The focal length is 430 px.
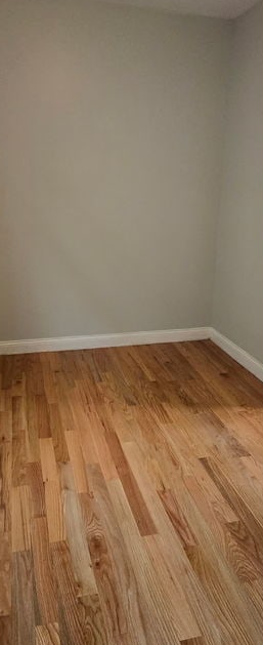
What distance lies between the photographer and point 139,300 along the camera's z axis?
138 inches

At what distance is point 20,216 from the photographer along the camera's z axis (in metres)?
3.07

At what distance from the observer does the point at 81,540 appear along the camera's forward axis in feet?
5.48

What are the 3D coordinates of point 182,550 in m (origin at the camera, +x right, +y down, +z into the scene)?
(0.19, 0.85, 1.64)

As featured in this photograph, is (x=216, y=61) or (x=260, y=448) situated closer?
(x=260, y=448)

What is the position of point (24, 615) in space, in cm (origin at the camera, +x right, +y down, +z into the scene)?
(-34, 93, 138)

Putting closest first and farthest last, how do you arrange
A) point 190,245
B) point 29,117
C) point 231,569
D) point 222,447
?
point 231,569 < point 222,447 < point 29,117 < point 190,245

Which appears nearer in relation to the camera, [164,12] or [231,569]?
[231,569]

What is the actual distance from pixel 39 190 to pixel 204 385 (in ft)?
5.90

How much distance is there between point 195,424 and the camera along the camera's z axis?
8.17ft

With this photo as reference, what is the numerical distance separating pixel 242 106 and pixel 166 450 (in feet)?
7.88

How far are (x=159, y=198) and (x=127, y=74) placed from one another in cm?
88

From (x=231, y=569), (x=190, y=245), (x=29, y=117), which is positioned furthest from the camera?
(x=190, y=245)

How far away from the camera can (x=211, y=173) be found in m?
3.37

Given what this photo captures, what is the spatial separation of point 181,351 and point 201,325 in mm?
366

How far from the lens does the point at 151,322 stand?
3.62 meters

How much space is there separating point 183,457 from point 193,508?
350 mm

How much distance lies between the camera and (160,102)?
309 cm

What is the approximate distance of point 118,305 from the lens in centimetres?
347

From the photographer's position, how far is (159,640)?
1330 millimetres

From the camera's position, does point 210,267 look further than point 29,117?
Yes

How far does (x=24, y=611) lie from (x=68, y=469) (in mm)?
713

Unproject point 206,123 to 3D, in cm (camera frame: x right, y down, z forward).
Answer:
(56, -151, 323)
